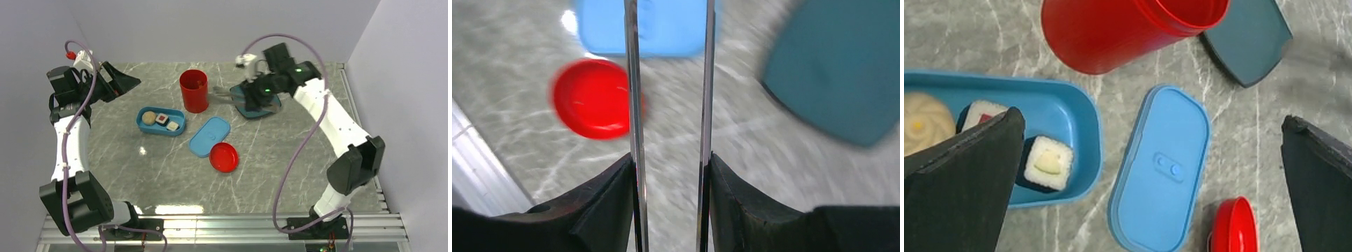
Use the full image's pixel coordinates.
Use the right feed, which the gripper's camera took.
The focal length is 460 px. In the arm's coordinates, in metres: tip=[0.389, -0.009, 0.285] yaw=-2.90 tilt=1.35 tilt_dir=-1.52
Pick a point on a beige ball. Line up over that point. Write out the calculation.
Beige ball: pixel (908, 125)
Spot straight below the gripper: (930, 196)
Offset right in the picture: about -0.032 m
Offset up in the picture: about 0.041 m
Picture right, in the arm's axes = (cos(yaw), sin(yaw)) = (cos(-2.90), sin(-2.90)) = (-0.971, -0.239)
Picture up, in the arm's axes = (-sin(yaw), cos(yaw)) = (0.239, -0.971)
Move = offset right * picture right + offset up * picture up = -0.032 * (-0.971, -0.239) + 0.041 * (0.239, -0.971) = (0.041, -0.032) m
Goal = tip + move = (0.389, -0.009) + (0.041, -0.032) = (0.430, -0.041) m
Length of the move = sqrt(0.041^2 + (-0.032)^2) = 0.052 m
Lined up before moving (within 0.02 m)? 0.052 >= 0.02, so no
